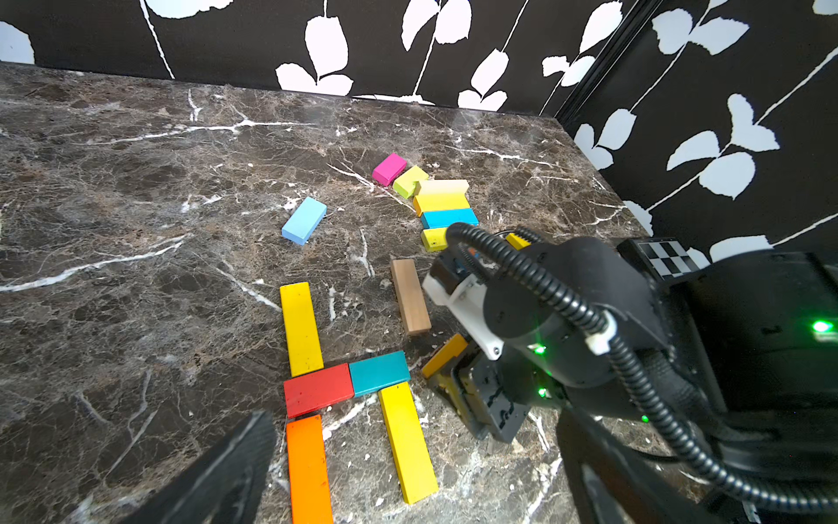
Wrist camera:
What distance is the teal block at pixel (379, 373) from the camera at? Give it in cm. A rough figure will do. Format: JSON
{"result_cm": 30}
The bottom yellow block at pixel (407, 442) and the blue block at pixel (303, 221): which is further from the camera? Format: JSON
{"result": "blue block"}
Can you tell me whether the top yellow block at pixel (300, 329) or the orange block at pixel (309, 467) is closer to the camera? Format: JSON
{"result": "orange block"}
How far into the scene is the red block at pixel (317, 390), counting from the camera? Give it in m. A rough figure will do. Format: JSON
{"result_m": 0.27}
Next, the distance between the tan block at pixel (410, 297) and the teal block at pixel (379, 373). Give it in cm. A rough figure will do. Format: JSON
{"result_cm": 9}
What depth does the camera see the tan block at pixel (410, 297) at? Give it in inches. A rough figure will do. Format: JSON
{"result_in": 14}
